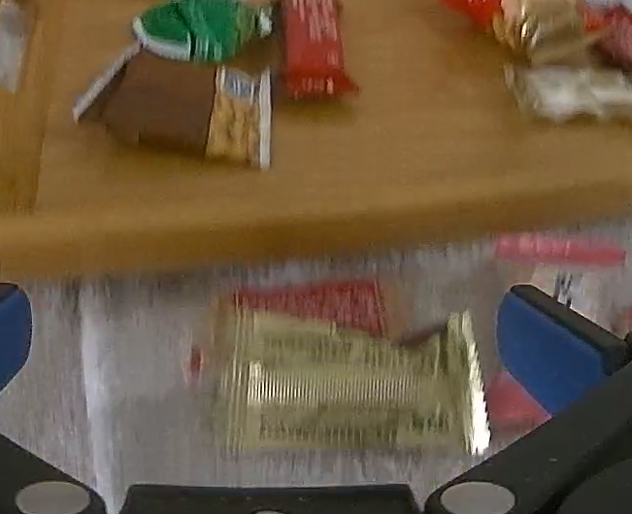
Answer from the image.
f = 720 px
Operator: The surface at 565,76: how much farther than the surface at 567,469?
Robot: About 8.7 inches
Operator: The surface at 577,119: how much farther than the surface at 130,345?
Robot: About 3.0 inches
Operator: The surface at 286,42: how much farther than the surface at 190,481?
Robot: About 4.0 inches
